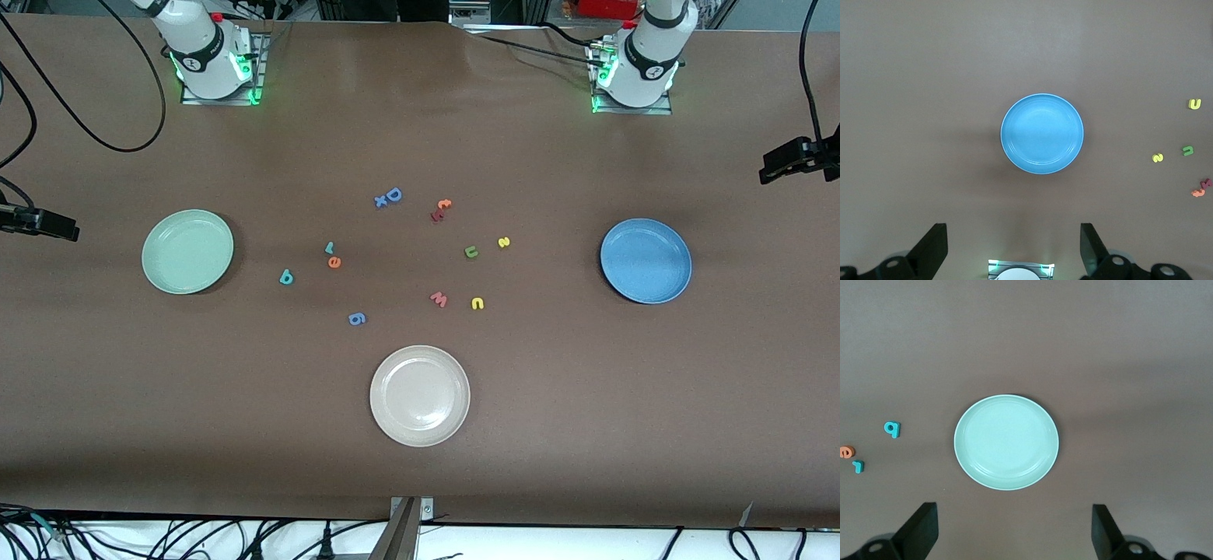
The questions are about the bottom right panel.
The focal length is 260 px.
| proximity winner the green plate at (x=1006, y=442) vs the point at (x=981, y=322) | the point at (x=981, y=322) |
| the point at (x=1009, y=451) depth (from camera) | 53.1 cm |
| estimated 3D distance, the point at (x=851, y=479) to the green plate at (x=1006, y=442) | 33.4 cm |
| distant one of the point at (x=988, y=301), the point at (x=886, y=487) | the point at (x=886, y=487) |
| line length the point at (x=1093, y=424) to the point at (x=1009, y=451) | 17.6 cm |
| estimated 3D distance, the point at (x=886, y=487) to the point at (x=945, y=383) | 26.1 cm |
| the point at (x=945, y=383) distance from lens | 48.9 cm |
